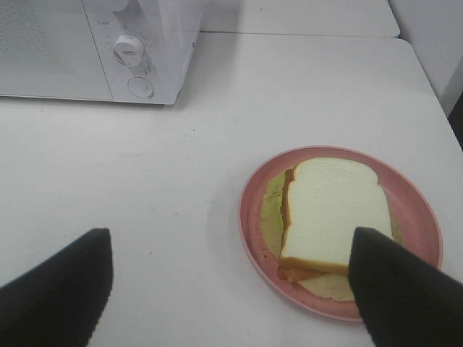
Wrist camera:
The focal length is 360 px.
Prompt: What horizontal direction, left or right, takes the pink plate near (252, 210) to the sandwich near (328, 213) in this picture?
Response: right

Prompt: Suppose the gripper extends 30 cm forward. Do the fingertips end up beyond the point level with the sandwich near (328, 213)?
Response: yes

